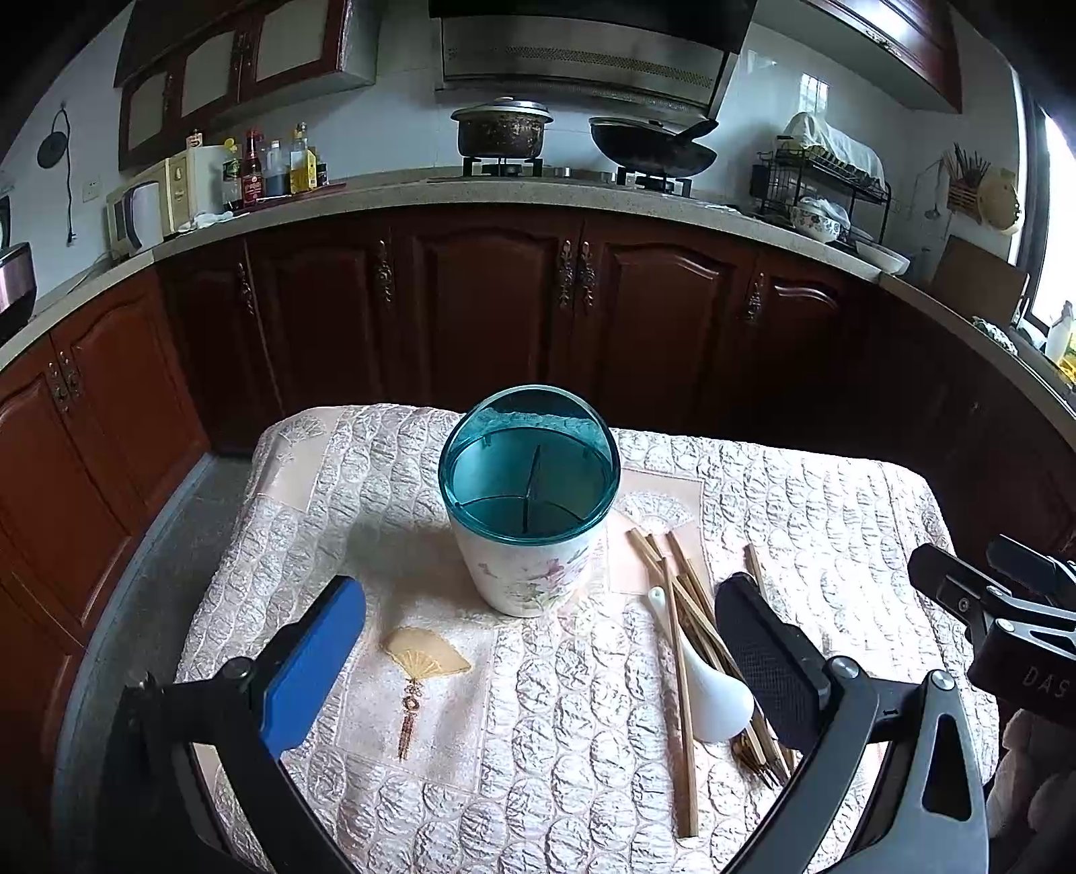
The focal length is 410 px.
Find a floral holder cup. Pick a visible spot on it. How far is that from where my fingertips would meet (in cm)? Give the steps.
Where the fingertips would meet: pixel (536, 569), depth: about 13.1 cm
Floral holder cup: pixel (528, 474), depth: about 31.2 cm
Forward = object depth - fingertip depth = 31.2 - 13.1 = 18.1 cm
Right of the fingertips: about -0.6 cm
Down from the fingertips: about -2.5 cm
Distance = sqrt(forward^2 + right^2 + down^2) = sqrt(18.1^2 + (-0.6)^2 + (-2.5)^2) = 18.3 cm
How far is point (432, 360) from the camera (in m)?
0.93
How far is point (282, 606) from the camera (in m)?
0.28
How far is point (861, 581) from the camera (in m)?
0.33
